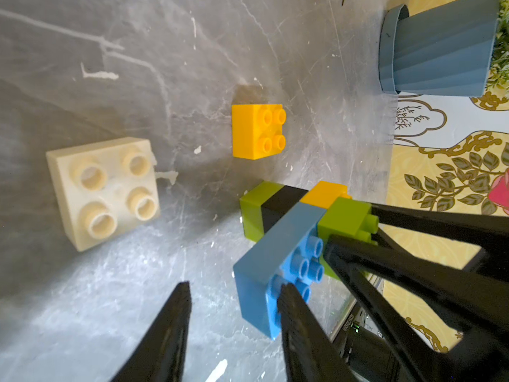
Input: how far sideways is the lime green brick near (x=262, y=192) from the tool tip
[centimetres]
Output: About 2.2 cm right, I think.
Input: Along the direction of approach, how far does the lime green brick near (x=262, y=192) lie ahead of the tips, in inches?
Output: 3.3 in.
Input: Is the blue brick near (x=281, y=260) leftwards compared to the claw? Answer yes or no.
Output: no
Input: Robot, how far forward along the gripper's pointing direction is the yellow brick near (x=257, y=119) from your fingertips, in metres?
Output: About 0.077 m, forward only.
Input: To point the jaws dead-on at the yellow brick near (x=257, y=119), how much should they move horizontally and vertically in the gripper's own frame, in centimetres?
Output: You'd move 1.5 cm right and 4.4 cm up.
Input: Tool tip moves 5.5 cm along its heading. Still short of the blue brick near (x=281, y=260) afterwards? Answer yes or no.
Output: no
